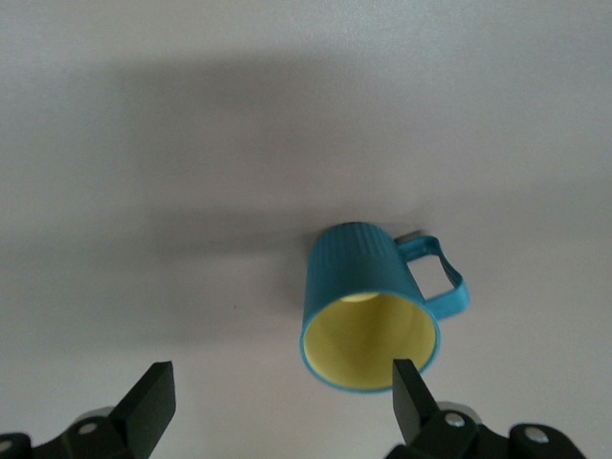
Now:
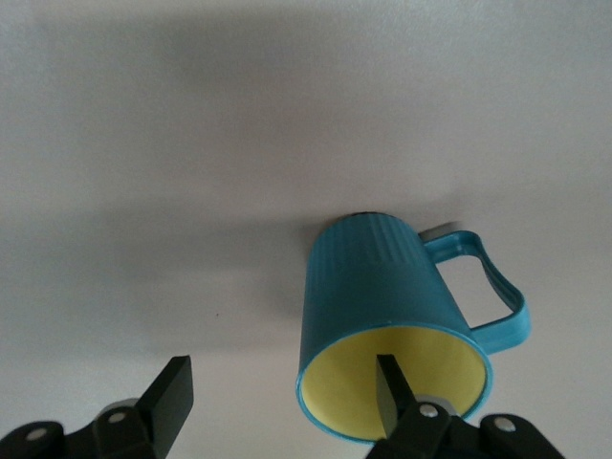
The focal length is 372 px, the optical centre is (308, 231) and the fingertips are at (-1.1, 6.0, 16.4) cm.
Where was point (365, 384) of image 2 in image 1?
[349, 344]
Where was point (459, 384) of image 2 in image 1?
[419, 345]
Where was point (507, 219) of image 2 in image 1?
[462, 226]
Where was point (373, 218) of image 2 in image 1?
[358, 226]
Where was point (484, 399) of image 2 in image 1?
[435, 354]
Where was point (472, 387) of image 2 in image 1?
[427, 345]
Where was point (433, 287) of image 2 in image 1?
[401, 273]
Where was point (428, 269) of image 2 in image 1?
[398, 261]
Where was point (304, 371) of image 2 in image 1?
[306, 329]
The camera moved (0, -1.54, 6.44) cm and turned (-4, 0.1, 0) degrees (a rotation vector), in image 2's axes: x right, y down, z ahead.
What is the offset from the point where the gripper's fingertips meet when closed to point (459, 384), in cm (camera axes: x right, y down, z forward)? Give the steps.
Match in image 1: (419, 345)
Lens distortion: small
Without the rotation = (419, 345) rotated by (4, -0.1, 0) degrees = (416, 317)
Disparity in y = 317 − 384 = -67 px
Pixels from centre = 317 − 231 = 86 px
Depth = (focal length × move down − pixels from centre × move ahead) ÷ disparity = (372 × (-1.54) − 86 × 6.44) ÷ (-67) = (-572.88 − 553.84) ÷ (-67) = -1126.72 ÷ (-67) = 16.8 cm
Right of the camera ≈ 6.9 cm
Down from the camera ≈ 7.1 cm
Offset = (right, down, depth) − fingertips = (6.9, 7.1, 16.8) − (-1.1, 6.0, 16.4) = (8.0, 1.1, 0.4) cm
If I closed now, would that point be between the fingertips? no
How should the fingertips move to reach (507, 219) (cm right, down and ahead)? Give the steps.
Match in image 1: (462, 226)
Lens distortion: small
Without the rotation = (462, 226) rotated by (4, -0.1, 0) degrees = (462, 200)
Disparity in x = 462 − 507 = -45 px
Pixels from centre = 462 − 308 = 154 px
Depth = (focal length × move right − pixels from centre × move ahead) ÷ disparity = (372 × 0 − 154 × 6.44) ÷ (-45) = (0 − 991.76) ÷ (-45) = -991.76 ÷ (-45) = 22.0 cm
Right of the camera = (x − centre x) × depth ÷ focal length = (507 − 308) × 22.0 ÷ 372 = 11.8 cm
Down from the camera = (y − centre y) × depth ÷ focal length = (219 − 231) × 22.0 ÷ 372 = -0.7 cm
Offset = (right, down, depth) − fingertips = (11.8, -0.7, 22.0) − (-1.1, 6.0, 16.4) = (12.9, -6.7, 5.6) cm
If I closed now, would that point be between the fingertips? no
